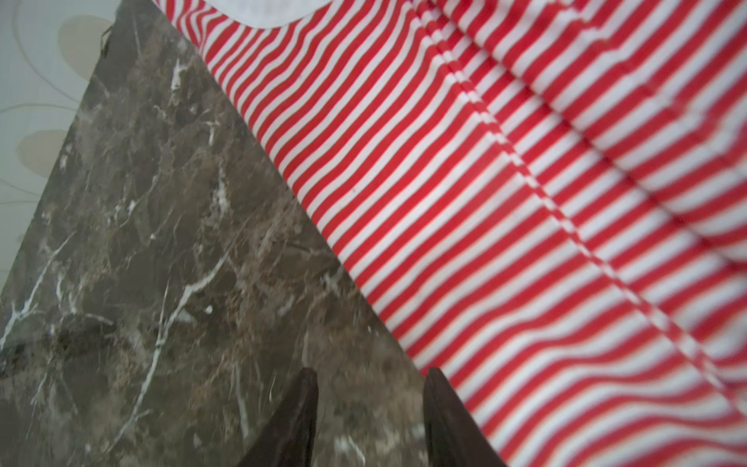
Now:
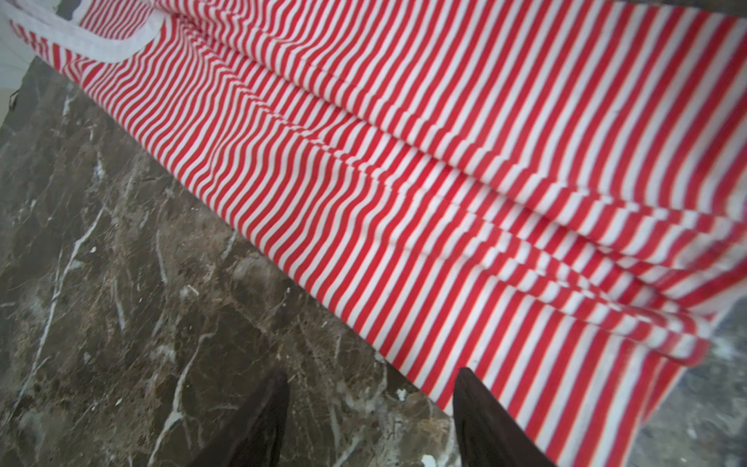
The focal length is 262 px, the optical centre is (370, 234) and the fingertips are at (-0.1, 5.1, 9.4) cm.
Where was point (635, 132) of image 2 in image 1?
out of view
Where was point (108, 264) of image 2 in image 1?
[228, 340]
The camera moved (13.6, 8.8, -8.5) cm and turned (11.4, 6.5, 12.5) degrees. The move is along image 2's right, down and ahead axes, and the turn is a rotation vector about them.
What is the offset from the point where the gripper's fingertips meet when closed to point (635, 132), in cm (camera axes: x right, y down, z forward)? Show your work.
Same point in image 1: out of view, so can't triangulate
Depth: about 12.5 cm
Right of the camera: about 12.7 cm
Down from the camera: about -4.5 cm
From the fingertips = (right, down, depth) - fingertips = (12.7, -4.5, 12.5) - (-0.1, 5.1, 9.4) = (12.8, -9.6, 3.1) cm
Between the fingers? no
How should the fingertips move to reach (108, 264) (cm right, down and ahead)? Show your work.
Same point in image 1: (228, 340)
Lens distortion: small
Corrected for the turn = (228, 340) rotated by (-11.4, -6.5, -12.5) degrees = (204, 457)
Parallax in y = 457 - 264 = 193 px
Pixels from centre = 457 - 234 = 223 px
Depth = (focal length * move down - pixels from centre * move ahead) / parallax = (262 * 8.8 - 223 * (-8.5)) / 193 = (2305.6 - (-1895.5)) / 193 = 4201.1 / 193 = 21.8 cm
Right of the camera: about -21.9 cm
Down from the camera: about 2.3 cm
From the fingertips = (right, down, depth) - fingertips = (-21.9, 2.3, 21.8) - (-0.1, 5.1, 9.4) = (-21.8, -2.8, 12.4) cm
Between the fingers? no
